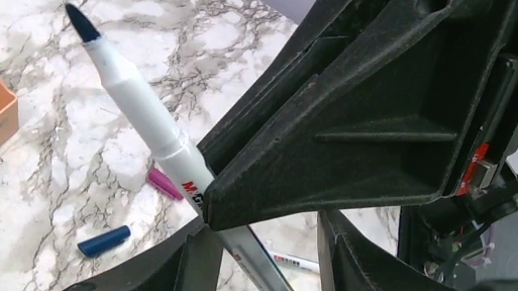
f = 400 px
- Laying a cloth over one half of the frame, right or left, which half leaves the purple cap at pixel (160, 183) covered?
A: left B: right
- A
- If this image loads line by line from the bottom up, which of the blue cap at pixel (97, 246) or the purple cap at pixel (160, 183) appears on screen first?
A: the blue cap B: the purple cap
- A
